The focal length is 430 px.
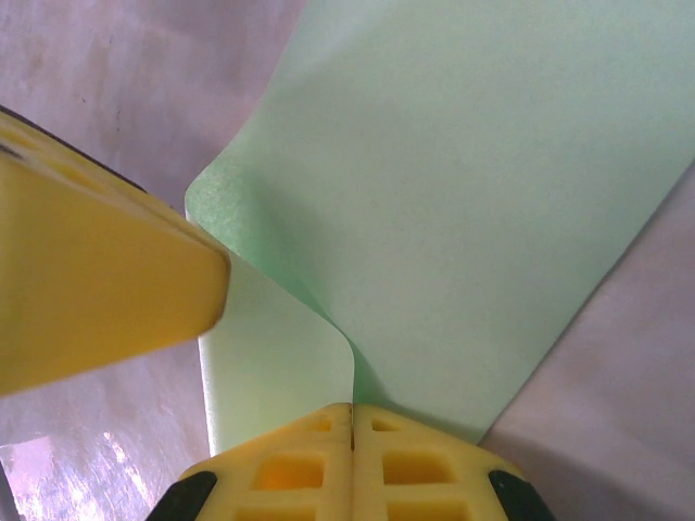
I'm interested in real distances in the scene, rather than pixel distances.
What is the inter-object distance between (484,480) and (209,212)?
0.353 feet

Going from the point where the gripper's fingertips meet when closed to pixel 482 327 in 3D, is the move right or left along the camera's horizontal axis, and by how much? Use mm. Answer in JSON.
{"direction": "right", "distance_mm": 25}

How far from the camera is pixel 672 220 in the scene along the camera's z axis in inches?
2.59

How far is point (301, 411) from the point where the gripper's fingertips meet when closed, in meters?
0.02

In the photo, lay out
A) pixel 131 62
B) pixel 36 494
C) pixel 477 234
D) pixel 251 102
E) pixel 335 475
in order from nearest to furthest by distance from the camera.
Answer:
pixel 335 475
pixel 477 234
pixel 251 102
pixel 131 62
pixel 36 494

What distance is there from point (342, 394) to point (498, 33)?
83 millimetres

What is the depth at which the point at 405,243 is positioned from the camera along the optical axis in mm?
93

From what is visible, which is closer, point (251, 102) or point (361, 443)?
point (361, 443)

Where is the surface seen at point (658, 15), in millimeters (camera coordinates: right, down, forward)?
(50, -40, 69)

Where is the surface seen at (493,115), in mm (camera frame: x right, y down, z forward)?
(29, -29, 83)

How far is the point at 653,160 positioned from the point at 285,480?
0.264 feet

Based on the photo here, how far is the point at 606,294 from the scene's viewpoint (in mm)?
70

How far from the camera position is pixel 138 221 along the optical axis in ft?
0.22

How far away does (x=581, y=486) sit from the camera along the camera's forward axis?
0.07 m

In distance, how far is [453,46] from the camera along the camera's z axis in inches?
3.51

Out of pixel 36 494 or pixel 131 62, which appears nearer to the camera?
pixel 131 62

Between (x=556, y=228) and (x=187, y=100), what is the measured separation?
0.414 ft

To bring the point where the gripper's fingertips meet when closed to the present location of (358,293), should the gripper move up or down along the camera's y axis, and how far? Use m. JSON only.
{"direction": "up", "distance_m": 0.029}

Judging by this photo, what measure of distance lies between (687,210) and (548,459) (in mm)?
47

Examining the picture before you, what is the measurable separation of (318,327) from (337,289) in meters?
0.01

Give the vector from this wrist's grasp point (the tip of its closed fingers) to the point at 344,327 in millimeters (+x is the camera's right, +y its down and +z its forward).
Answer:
(-1, -21, 8)

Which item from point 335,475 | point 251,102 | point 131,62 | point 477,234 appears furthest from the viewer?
point 131,62

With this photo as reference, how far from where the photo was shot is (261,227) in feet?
0.39

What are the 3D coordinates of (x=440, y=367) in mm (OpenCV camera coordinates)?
(19, 21, 87)

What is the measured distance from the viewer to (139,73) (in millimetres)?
167

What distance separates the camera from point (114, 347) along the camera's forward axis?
66mm

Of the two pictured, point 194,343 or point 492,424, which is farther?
point 194,343
